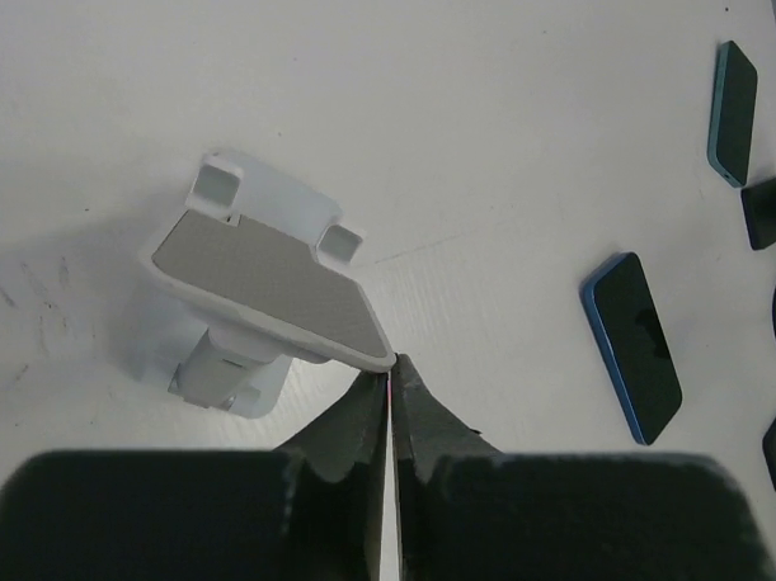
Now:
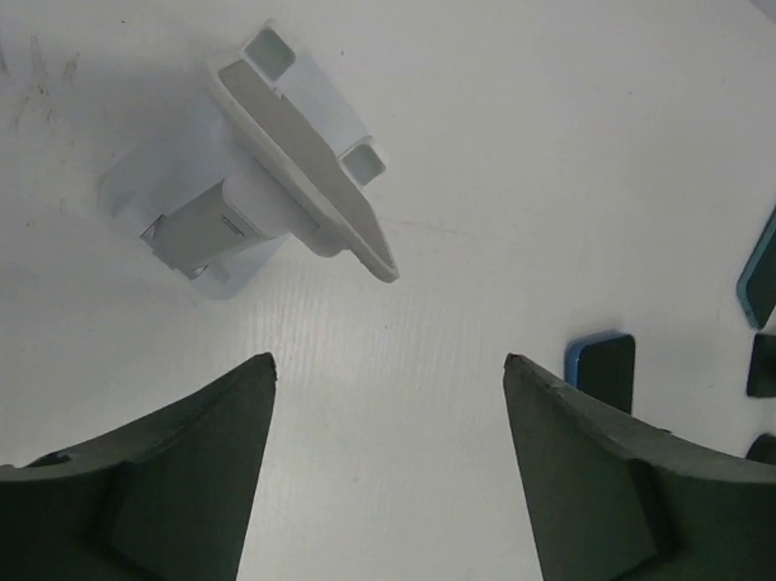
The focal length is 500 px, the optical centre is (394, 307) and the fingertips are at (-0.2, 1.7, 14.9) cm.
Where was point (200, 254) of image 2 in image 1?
[223, 389]
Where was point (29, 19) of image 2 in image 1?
[13, 252]
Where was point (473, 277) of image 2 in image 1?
[474, 271]
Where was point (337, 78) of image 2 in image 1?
[283, 165]
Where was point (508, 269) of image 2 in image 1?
[502, 249]
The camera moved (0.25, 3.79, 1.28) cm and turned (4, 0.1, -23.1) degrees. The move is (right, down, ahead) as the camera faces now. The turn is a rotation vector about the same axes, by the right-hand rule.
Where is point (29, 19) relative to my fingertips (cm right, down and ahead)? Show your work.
In image 1: (13, 252)
Lens distortion: small
Without the rotation = (13, 252) rotated by (-4, -0.1, 23.1) degrees = (62, 143)
Parallax in y = 143 - 19 = 124 px
Pixels from centre = 143 - 307 = -164 px
Depth = (focal length * move down - pixels from centre * move ahead) / parallax = (500 * 3.79 - (-164) * 1.28) / 124 = (1895 - (-209.92)) / 124 = 2104.92 / 124 = 17.0 cm
Right of the camera ≈ -12.6 cm
Down from the camera ≈ -9.9 cm
Offset = (right, down, depth) - fingertips = (-12.6, -9.9, 17.0) - (-0.2, 1.7, 14.9) = (-12.4, -11.6, 2.1) cm
Between the fingers? no
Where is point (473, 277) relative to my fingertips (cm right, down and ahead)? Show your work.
In image 1: (474, 271)
Lens distortion: small
Without the rotation = (474, 271) rotated by (-4, -0.1, 23.1) degrees = (474, 339)
Parallax in y = 339 - 277 = 62 px
Pixels from centre = 339 - 307 = 32 px
Depth = (focal length * move down - pixels from centre * move ahead) / parallax = (500 * 3.79 - 32 * 1.28) / 62 = (1895 - 40.96) / 62 = 1854.04 / 62 = 29.9 cm
Right of the camera = (x - centre x) * depth / focal length = (473 - 394) * 29.9 / 500 = 4.7 cm
Down from the camera = (y - centre y) * depth / focal length = (277 - 307) * 29.9 / 500 = -1.8 cm
Offset = (right, down, depth) - fingertips = (4.7, -1.8, 29.9) - (-0.2, 1.7, 14.9) = (4.9, -3.5, 15.0) cm
Between the fingers? no
